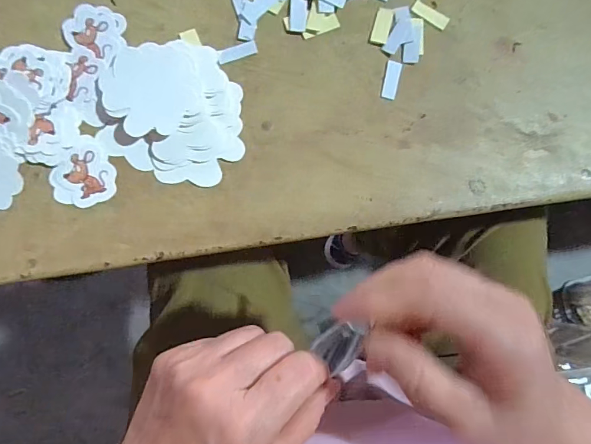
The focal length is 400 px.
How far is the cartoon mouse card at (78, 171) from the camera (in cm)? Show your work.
Opposite edges: (82, 135), (82, 208)
Physical size ≈ 4.7 cm
Size in pixels = 208 − 135 = 73 px
Depth = focal length × physical size ÷ size in pixels = 400 × 4.7 ÷ 73 = 25.8 cm
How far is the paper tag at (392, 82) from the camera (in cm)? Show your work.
Opposite edges: (395, 61), (387, 99)
Physical size ≈ 2.8 cm
Size in pixels = √((395 − 387)² + (99 − 61)²) = 39 px
Depth = focal length × physical size ÷ size in pixels = 400 × 2.8 ÷ 39 = 28.7 cm
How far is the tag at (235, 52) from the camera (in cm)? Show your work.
Opposite edges: (217, 59), (256, 45)
Physical size ≈ 2.9 cm
Size in pixels = √((256 − 217)² + (59 − 45)²) = 41 px
Depth = focal length × physical size ÷ size in pixels = 400 × 2.9 ÷ 41 = 28.3 cm
